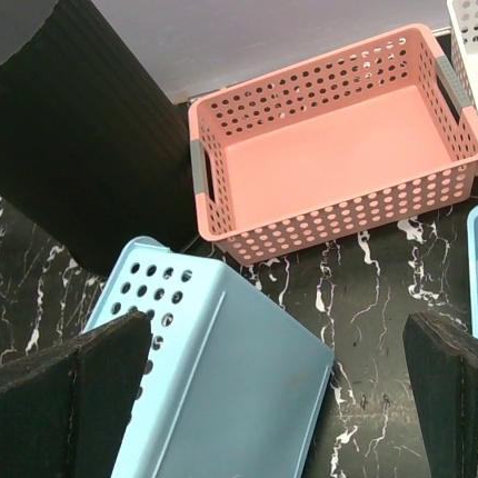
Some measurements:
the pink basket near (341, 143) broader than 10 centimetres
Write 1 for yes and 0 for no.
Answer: 1
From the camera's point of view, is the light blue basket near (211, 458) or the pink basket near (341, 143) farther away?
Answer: the pink basket
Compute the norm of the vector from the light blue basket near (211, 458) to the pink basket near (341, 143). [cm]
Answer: 40.8 centimetres
